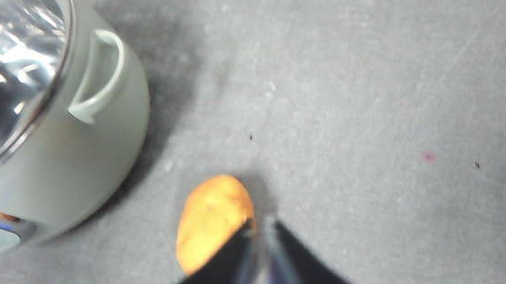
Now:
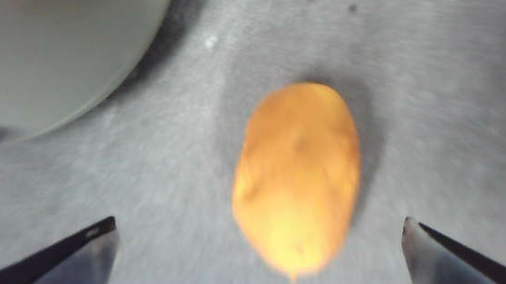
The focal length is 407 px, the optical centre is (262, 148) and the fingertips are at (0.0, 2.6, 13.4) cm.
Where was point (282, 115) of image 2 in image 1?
[203, 193]
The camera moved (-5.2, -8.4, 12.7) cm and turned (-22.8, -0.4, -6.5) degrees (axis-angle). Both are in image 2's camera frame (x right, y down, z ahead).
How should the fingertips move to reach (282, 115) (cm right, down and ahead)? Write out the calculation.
Match in image 1: (203, 193)
Lens distortion: small
Without the rotation = (203, 193) rotated by (22.8, 0.4, 6.5) degrees = (208, 21)
Parallax in y = 21 - 115 = -94 px
Pixels from centre = 21 - 148 = -127 px
Depth = (focal length * move down - pixels from centre * move ahead) / parallax = (407 * (-8.4) - (-127) * 12.7) / (-94) = (-3418.8 - (-1612.9)) / (-94) = -1805.9 / (-94) = 19.2 cm
Right of the camera = (x - centre x) * depth / focal length = (282 - 262) * 19.2 / 407 = 0.9 cm
Down from the camera = (y - centre y) * depth / focal length = (115 - 148) * 19.2 / 407 = -1.6 cm
Offset = (right, down, depth) - fingertips = (0.9, -1.6, 19.2) - (0.0, 2.6, 13.4) = (0.9, -4.2, 5.8) cm
Would the fingertips close on that exact spot? no
